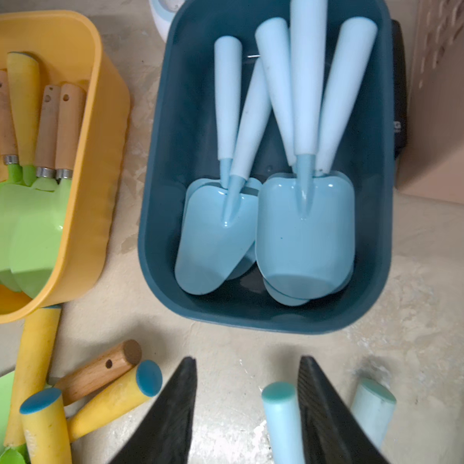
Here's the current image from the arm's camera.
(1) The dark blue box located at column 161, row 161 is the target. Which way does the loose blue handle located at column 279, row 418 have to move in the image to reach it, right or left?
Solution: Left
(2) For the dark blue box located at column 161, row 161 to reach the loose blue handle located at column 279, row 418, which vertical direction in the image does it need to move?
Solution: Down
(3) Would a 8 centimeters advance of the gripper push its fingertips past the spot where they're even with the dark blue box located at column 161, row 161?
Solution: No
